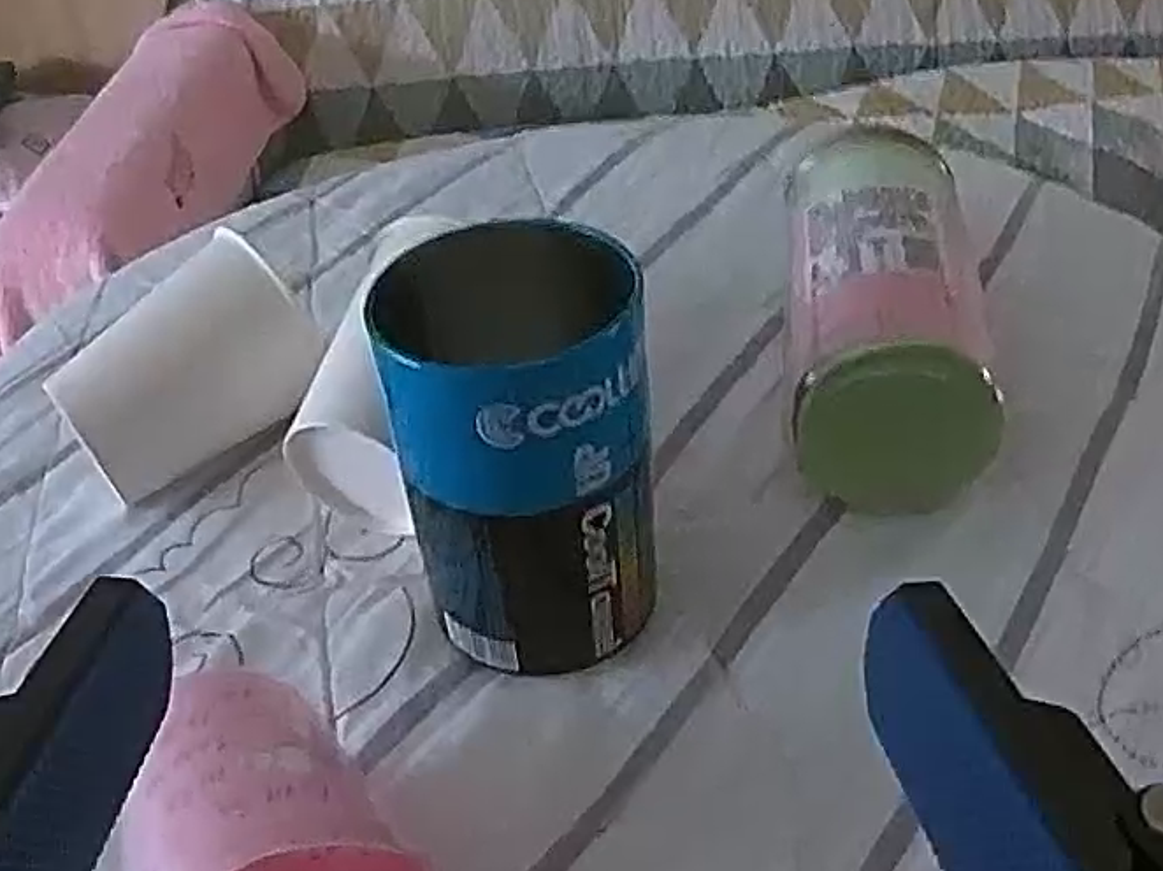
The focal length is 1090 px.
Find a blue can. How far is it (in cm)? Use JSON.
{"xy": [547, 559], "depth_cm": 26.1}
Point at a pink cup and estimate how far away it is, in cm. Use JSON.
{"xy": [264, 868], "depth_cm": 18.6}
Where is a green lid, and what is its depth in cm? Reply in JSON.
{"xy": [898, 425], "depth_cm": 29.6}
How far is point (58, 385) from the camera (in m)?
0.347
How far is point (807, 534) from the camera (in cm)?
31.2
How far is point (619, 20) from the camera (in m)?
1.359
